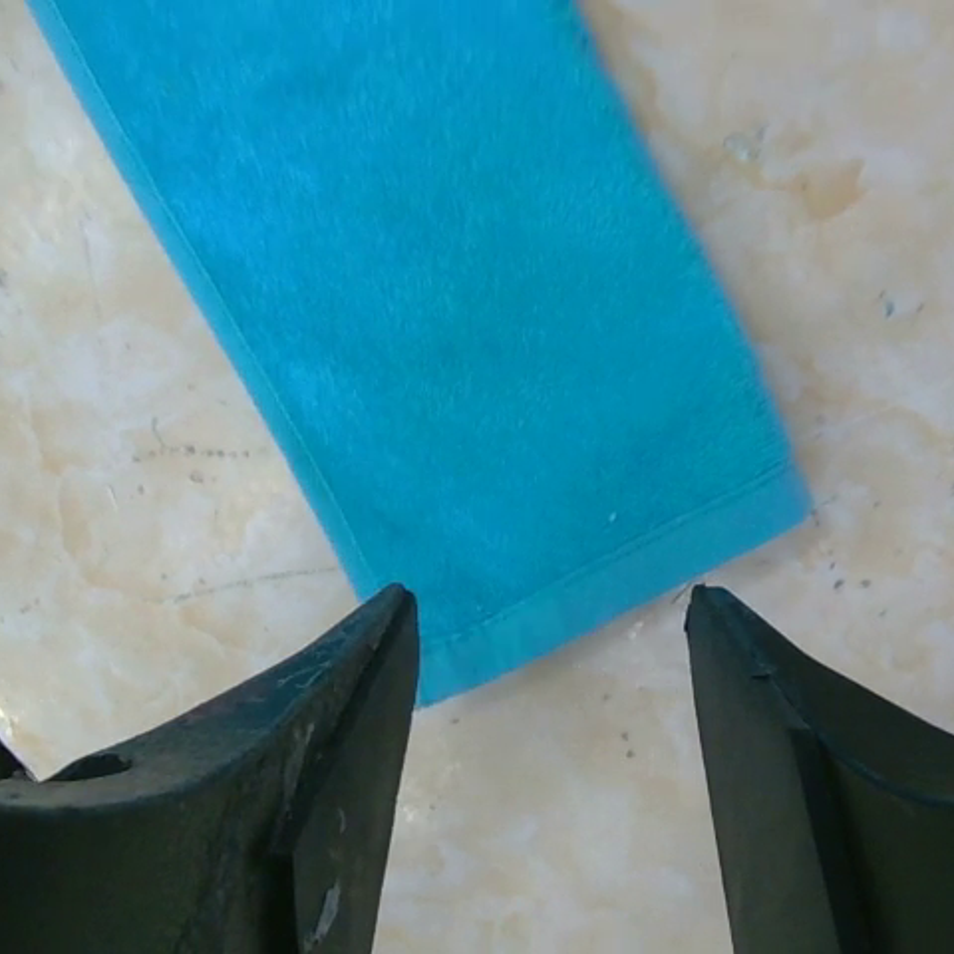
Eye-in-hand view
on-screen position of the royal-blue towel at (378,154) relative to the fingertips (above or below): above
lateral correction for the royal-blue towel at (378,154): left
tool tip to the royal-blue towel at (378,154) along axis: 13 cm
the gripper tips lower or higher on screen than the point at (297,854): higher
